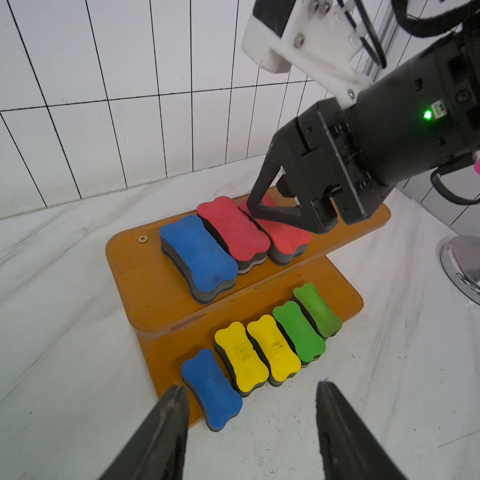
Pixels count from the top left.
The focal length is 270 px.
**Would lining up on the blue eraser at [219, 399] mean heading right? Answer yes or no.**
No.

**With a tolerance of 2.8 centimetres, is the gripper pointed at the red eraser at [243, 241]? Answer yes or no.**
Yes.

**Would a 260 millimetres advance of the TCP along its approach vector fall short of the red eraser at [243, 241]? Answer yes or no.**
No.

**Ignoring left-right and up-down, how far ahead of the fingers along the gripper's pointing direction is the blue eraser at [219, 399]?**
About 109 millimetres.

